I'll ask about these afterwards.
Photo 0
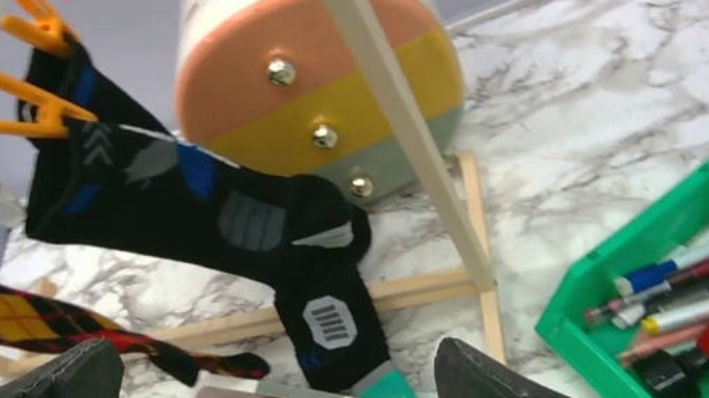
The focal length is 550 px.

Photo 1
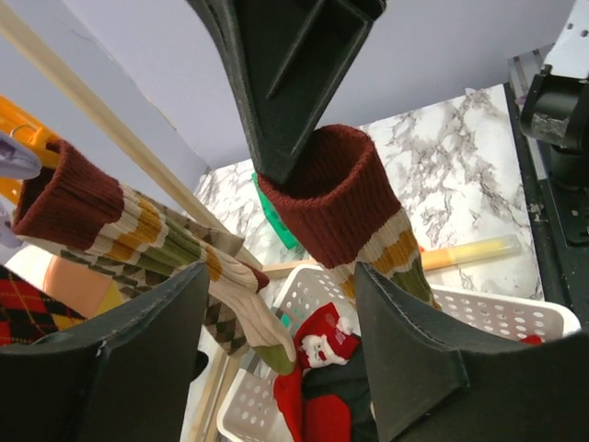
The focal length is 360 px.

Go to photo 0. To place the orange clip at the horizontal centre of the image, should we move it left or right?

Right

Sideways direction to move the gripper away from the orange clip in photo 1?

Right

